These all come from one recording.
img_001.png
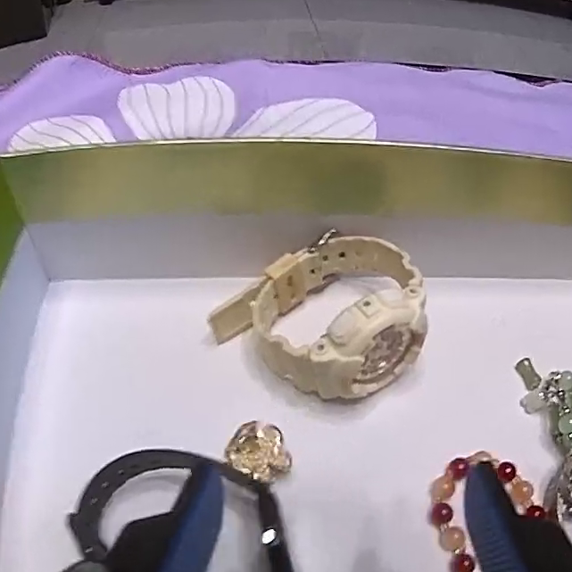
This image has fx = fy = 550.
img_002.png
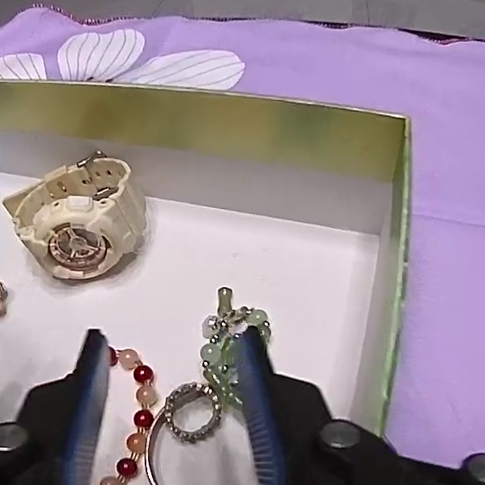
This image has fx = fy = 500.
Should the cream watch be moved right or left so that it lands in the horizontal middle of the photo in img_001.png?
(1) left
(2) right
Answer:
(1)
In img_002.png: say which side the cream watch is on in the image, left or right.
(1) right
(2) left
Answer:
(2)
